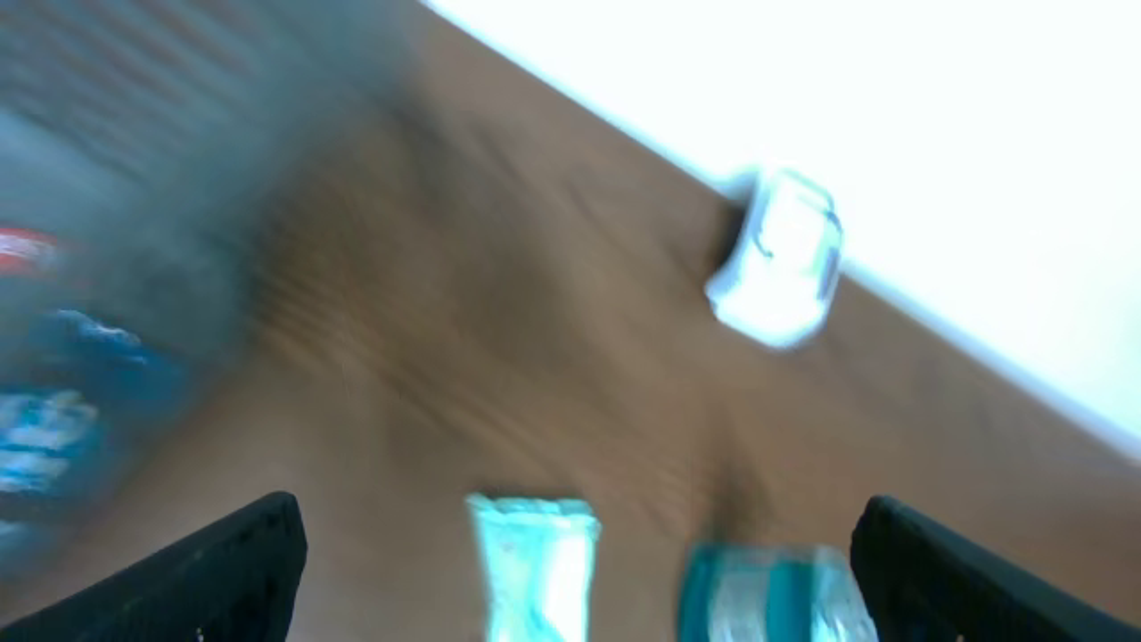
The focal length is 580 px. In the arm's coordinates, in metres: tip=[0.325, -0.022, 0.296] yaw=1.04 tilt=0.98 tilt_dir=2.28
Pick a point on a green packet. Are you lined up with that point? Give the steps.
Green packet: pixel (537, 534)
Where the gripper would land if lowered vertically: (345, 574)
Gap right in the picture ≈ 0.122 m
Gap up in the picture ≈ 0.029 m
Picture right, in the arm's axes = (cos(yaw), sin(yaw)) = (cos(1.04), sin(1.04)) = (0.506, 0.862)
Picture up, in the arm's axes = (-sin(yaw), cos(yaw)) = (-0.862, 0.506)
Move = gap right × picture right + gap up × picture up = 0.122 × (0.506, 0.862) + 0.029 × (-0.862, 0.506) = (0.037, 0.120) m
Goal = tip + move = (0.325, -0.022) + (0.037, 0.120) = (0.362, 0.098) m
Length of the move = √(0.037² + 0.120²) = 0.126 m
Lined up (within 0.02 m)? 0.126 ≥ 0.02, so no
